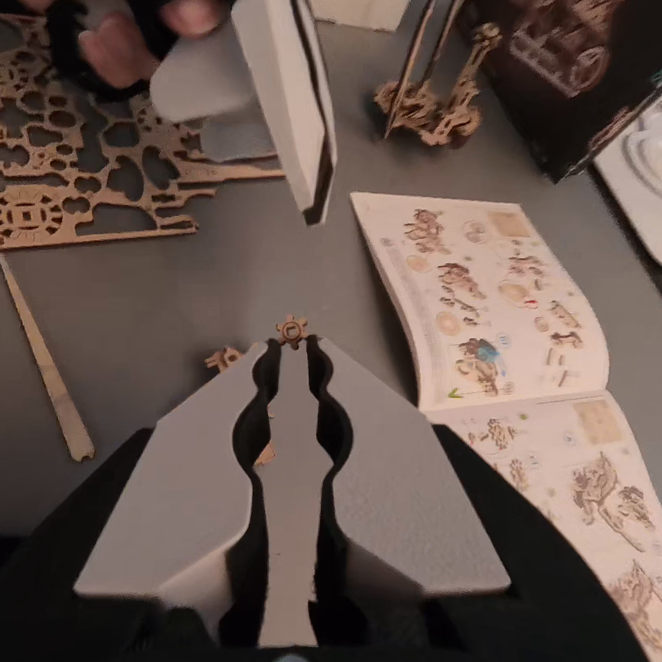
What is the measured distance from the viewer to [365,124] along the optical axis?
33.7cm

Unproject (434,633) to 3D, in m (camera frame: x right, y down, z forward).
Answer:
(0.015, 0.043, 0.058)

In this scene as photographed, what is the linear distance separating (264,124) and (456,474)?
0.549 ft

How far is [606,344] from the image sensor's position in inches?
12.35

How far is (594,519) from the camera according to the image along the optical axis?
0.238 m

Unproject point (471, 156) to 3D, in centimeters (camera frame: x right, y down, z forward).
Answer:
(10.6, -13.1, 36.3)

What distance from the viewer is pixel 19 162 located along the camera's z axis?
0.731 ft

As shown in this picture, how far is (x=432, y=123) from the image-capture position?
13.11 inches

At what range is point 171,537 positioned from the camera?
0.216ft

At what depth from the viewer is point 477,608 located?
0.194ft

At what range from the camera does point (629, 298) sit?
34.7 cm

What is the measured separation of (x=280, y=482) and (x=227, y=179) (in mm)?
175

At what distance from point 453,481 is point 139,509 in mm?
57

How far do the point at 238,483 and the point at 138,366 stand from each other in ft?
0.448

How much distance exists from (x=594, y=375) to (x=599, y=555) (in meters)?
0.108

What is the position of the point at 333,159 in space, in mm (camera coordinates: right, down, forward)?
(0, -63, 173)

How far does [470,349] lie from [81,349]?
0.198 m

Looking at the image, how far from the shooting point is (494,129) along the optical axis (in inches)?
15.45
